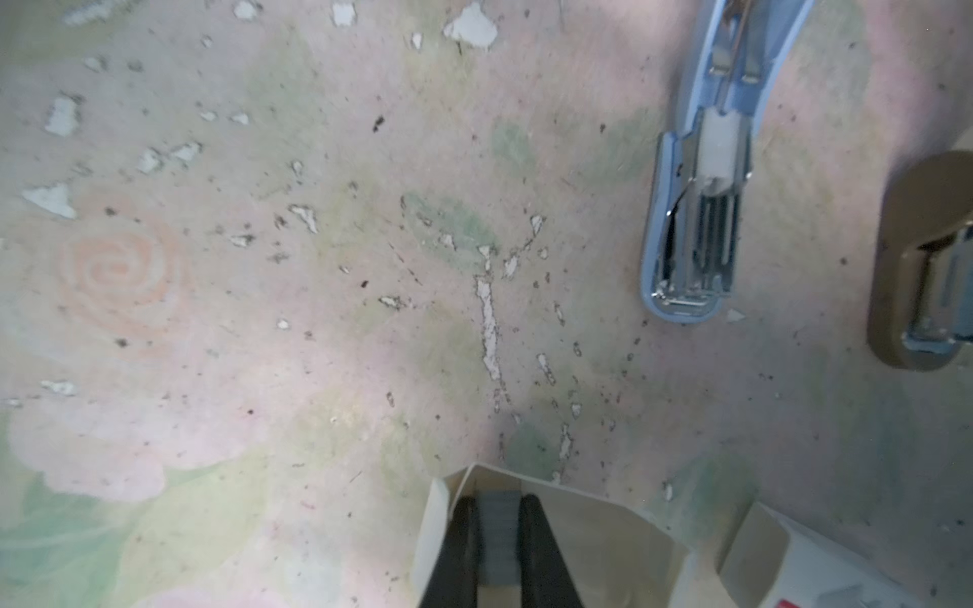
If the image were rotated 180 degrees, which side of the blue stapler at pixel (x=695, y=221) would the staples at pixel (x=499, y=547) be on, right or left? right
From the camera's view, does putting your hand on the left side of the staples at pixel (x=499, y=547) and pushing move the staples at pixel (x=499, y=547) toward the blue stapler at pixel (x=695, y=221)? yes
